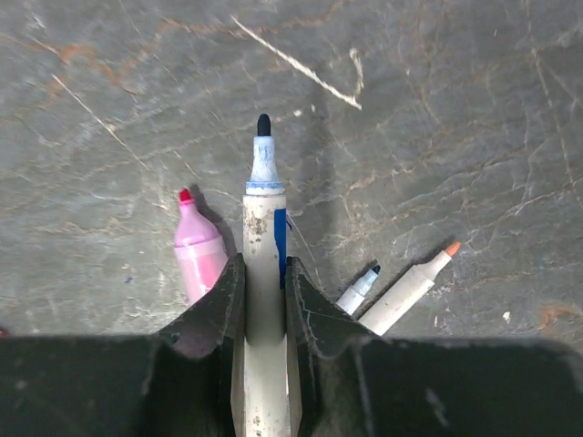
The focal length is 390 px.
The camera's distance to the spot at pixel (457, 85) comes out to 6.8 in.
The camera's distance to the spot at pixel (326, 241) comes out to 7.4 in.
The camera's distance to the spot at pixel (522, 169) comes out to 7.1 in.
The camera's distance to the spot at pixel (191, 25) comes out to 6.8 in.
